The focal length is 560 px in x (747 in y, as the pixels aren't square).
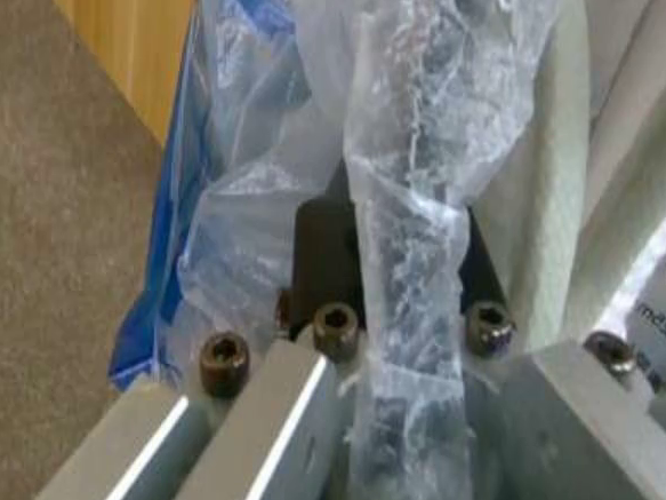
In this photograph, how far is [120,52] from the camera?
0.49 metres

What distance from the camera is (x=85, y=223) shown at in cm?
44.9

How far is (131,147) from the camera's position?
19.52 inches

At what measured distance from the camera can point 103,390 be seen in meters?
0.40

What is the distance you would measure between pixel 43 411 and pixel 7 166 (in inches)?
6.48

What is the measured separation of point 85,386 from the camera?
396 mm

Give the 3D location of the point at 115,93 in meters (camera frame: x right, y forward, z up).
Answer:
(-0.205, 0.514, 0.111)

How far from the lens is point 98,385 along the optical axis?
1.312 feet

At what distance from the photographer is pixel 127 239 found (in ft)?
1.50

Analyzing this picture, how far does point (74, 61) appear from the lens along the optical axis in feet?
1.69

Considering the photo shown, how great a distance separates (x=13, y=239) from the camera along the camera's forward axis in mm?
422

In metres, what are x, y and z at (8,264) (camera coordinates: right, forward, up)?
(-0.243, 0.413, -0.008)

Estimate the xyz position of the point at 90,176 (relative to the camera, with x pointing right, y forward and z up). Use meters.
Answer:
(-0.206, 0.468, 0.047)

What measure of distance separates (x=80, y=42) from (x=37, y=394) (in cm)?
27.0
